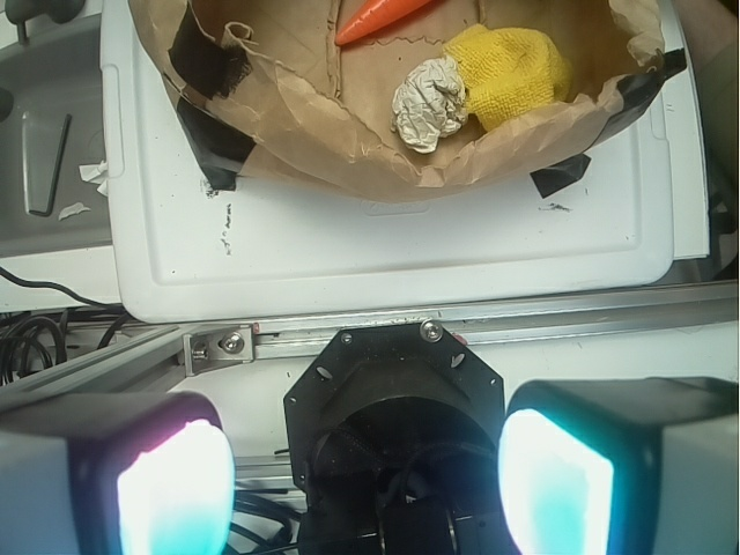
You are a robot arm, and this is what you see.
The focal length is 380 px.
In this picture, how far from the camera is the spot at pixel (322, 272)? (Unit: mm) Depth: 271 mm.
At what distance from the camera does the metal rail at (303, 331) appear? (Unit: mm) I'd say 276 mm.
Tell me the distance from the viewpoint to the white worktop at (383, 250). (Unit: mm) Looks like 268 mm.
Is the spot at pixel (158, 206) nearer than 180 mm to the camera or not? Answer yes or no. No.
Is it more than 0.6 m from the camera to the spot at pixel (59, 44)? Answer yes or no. No.
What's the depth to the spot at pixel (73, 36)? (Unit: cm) About 28.9 cm.
